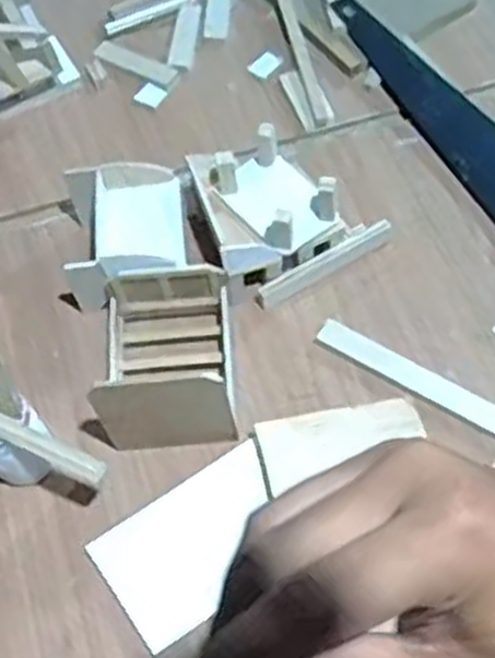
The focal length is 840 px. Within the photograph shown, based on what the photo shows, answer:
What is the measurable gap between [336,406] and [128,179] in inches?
12.60

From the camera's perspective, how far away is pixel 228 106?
103.4 centimetres

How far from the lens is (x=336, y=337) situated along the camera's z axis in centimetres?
85.9

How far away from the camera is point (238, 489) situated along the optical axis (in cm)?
75.9

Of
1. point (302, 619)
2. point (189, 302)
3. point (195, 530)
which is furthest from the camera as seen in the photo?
point (189, 302)

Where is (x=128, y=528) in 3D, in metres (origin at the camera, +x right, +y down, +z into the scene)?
(-0.109, 0.186, 0.768)

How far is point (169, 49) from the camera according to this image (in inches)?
42.93

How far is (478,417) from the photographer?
0.80 m

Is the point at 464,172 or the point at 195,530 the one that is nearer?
the point at 195,530

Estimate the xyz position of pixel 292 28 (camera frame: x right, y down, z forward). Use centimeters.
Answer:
(6.0, -36.6, 108.8)

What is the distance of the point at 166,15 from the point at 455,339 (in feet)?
1.87

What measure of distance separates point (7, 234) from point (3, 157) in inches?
4.26

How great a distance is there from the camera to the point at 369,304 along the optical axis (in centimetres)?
89.5

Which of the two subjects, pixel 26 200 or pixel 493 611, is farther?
pixel 26 200

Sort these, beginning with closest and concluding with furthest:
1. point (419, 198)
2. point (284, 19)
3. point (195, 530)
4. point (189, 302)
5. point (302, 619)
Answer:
point (302, 619) → point (195, 530) → point (189, 302) → point (419, 198) → point (284, 19)

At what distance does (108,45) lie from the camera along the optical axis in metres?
1.10

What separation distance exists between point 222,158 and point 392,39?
0.31m

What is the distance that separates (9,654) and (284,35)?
30.84 inches

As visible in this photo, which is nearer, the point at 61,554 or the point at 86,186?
the point at 61,554

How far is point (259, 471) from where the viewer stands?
76.8 centimetres

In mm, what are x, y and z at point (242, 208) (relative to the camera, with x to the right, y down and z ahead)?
(-3, -122, 900)

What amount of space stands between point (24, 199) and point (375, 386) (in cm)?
45.4

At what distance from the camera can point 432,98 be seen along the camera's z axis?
100.9 cm
